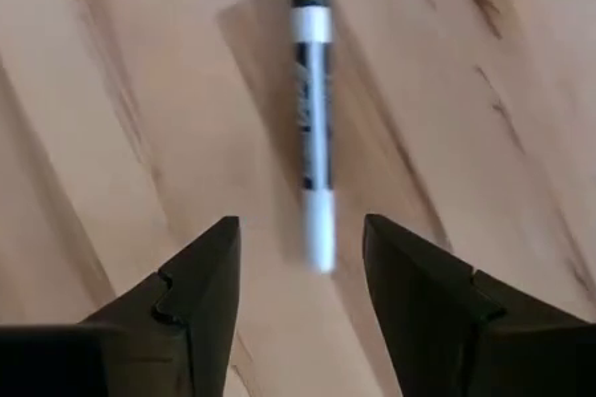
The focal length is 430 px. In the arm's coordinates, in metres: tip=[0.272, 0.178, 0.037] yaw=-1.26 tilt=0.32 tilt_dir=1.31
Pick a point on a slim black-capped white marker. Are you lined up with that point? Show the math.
Slim black-capped white marker: at (312, 13)
Going straight down, the gripper lands at: (329, 187)
Offset right in the picture ≈ -0.008 m
Offset up in the picture ≈ 0.058 m
Picture right, in the arm's axes = (cos(yaw), sin(yaw)) = (cos(-1.26), sin(-1.26)) = (0.306, -0.952)
Picture up, in the arm's axes = (-sin(yaw), cos(yaw)) = (0.952, 0.306)
Move = offset right · picture right + offset up · picture up = -0.008 · (0.306, -0.952) + 0.058 · (0.952, 0.306) = (0.053, 0.025) m
Goal = tip + move = (0.272, 0.178) + (0.053, 0.025) = (0.325, 0.203) m
Length of the move = √(0.053² + 0.025²) = 0.059 m
Lined up (within 0.02 m)? 0.059 ≥ 0.02, so no
